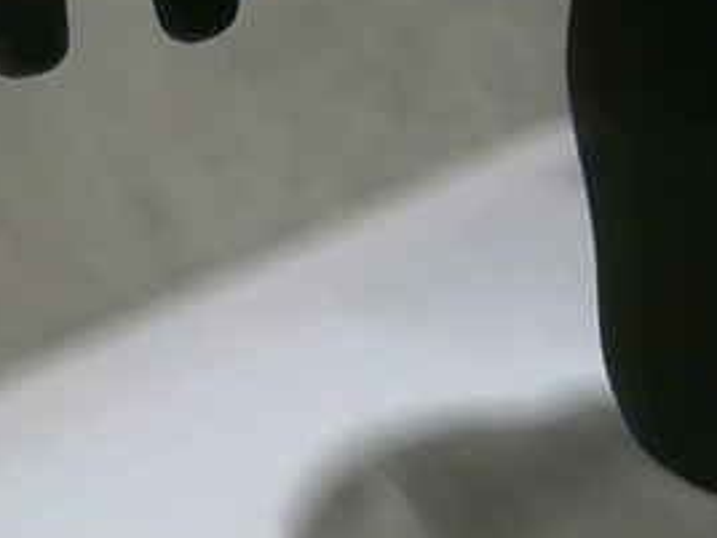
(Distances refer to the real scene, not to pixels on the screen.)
Point (52, 448) and point (215, 298) are 0.246 meters apart.
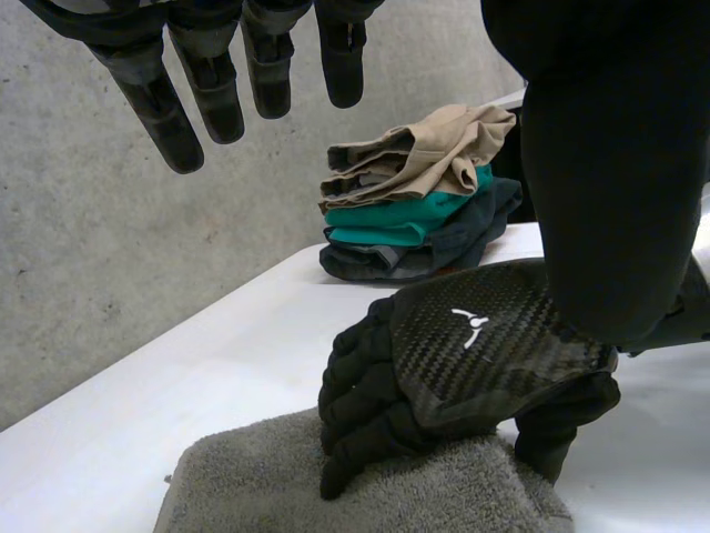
Point (680, 384) and point (101, 502) are 0.441 meters apart.
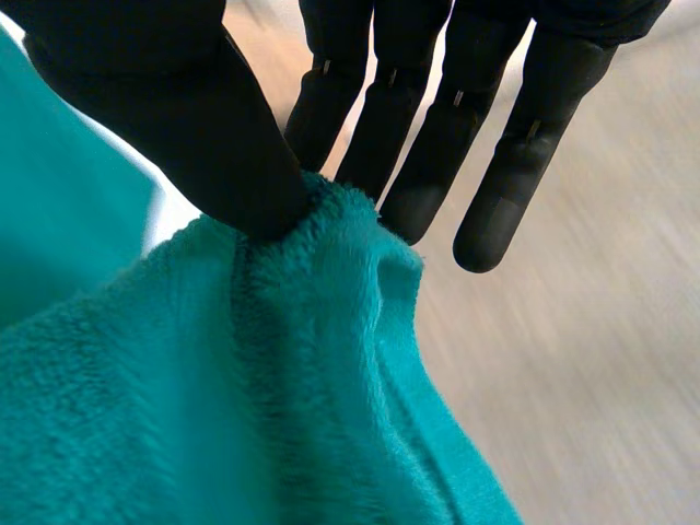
Point (547, 409) and point (655, 377) are 0.134 meters apart.
